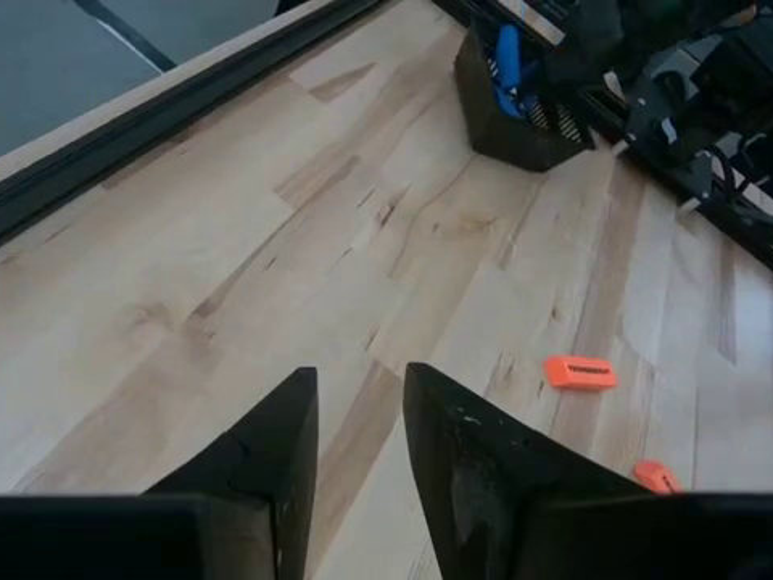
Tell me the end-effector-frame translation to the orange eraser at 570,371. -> You'd move 7 in to the right, 5 in down and 9 in forward.
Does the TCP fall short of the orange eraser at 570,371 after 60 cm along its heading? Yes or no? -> No
